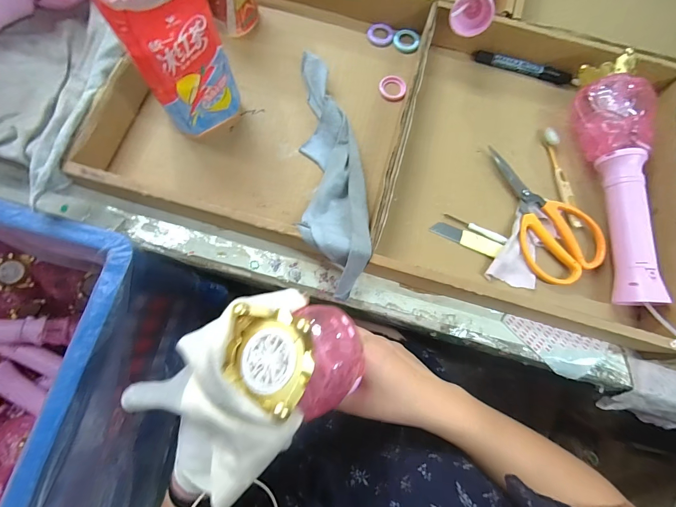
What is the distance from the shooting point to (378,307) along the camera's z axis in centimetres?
38.8

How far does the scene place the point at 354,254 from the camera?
336 millimetres

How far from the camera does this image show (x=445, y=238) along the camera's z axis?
40.5 centimetres

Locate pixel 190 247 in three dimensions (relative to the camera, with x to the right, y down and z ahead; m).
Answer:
(-0.176, -0.007, 0.392)

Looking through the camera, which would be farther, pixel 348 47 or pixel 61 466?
pixel 348 47

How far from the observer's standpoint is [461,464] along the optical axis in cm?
28.2

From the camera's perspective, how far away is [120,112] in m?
0.40

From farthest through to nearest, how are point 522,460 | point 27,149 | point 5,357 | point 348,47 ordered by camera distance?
point 5,357, point 348,47, point 27,149, point 522,460

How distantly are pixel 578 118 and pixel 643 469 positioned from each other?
633 mm

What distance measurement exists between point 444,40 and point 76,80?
0.49 m

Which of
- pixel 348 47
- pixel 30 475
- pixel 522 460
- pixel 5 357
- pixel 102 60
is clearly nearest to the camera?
pixel 522 460

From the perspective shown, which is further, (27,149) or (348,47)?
(348,47)

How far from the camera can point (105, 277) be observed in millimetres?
354

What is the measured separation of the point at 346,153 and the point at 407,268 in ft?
0.54

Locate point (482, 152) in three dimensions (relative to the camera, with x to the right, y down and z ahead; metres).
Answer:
(0.192, -0.134, 0.436)

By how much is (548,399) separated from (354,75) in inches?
36.68

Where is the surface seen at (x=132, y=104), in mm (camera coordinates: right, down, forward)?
(-261, -189, 415)

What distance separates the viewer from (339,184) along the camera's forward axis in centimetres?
39.6

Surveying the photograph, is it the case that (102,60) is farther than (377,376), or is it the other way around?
(102,60)

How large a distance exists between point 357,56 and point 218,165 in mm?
253

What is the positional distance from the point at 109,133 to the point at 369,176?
0.32 metres

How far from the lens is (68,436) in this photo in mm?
328

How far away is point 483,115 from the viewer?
454 mm
